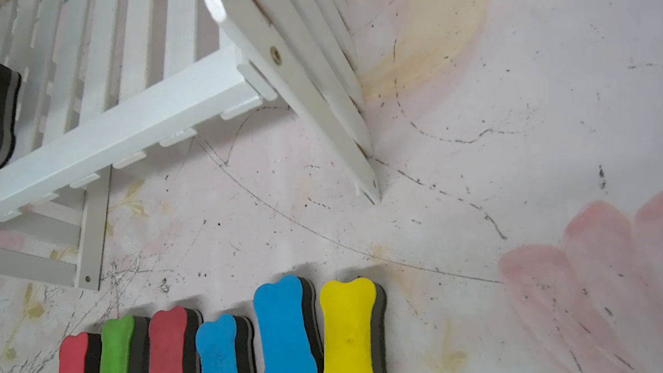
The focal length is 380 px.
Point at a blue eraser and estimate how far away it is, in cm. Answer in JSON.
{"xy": [285, 306], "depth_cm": 25.3}
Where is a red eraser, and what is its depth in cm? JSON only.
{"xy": [81, 348], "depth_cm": 32.7}
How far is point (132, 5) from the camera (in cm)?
20.9
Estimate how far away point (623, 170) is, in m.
0.205
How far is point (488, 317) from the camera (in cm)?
21.5
